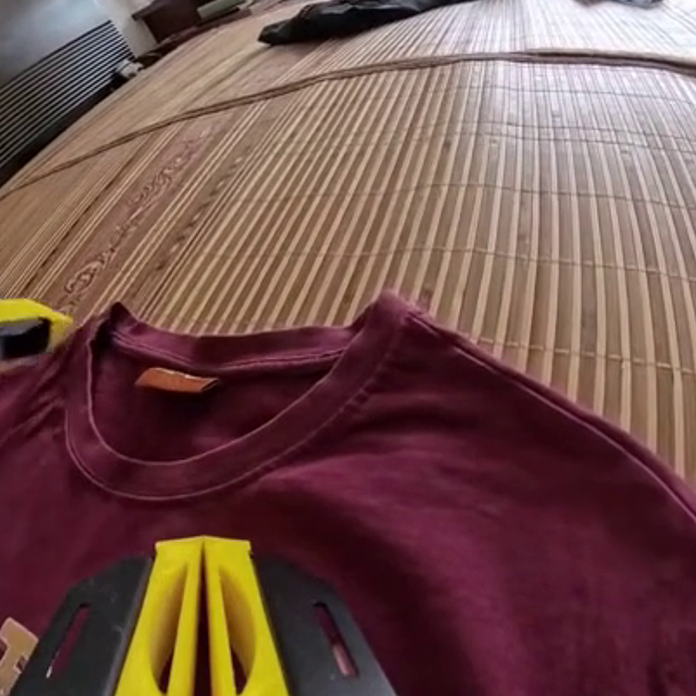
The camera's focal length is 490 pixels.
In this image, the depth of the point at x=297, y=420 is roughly 24.5 centimeters.
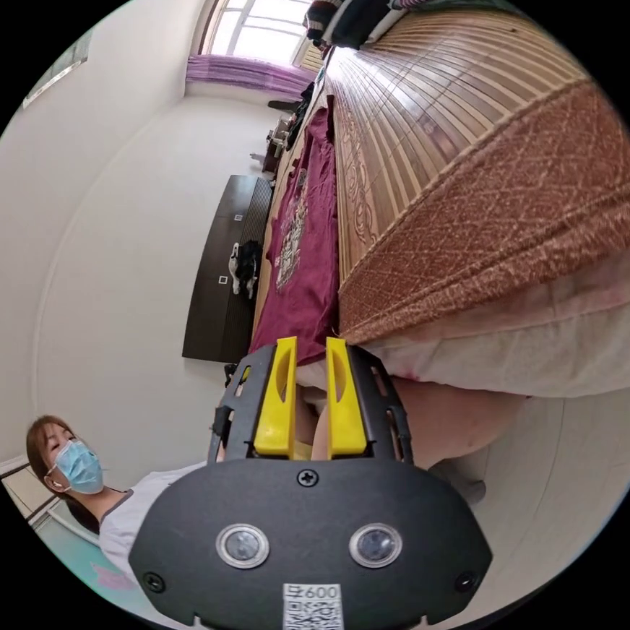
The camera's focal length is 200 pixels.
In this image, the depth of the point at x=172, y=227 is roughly 193.3 centimeters.
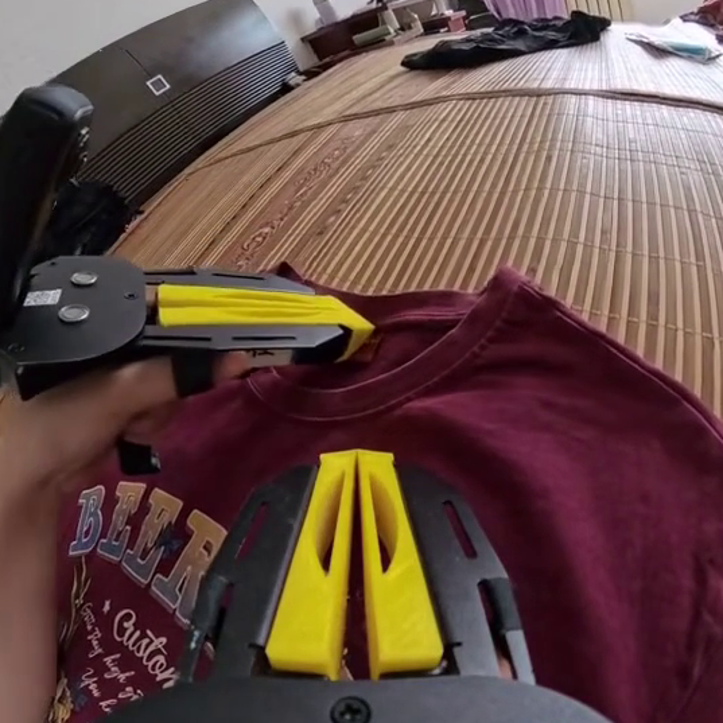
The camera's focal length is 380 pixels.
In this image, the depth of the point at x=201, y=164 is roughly 108.4 centimeters.
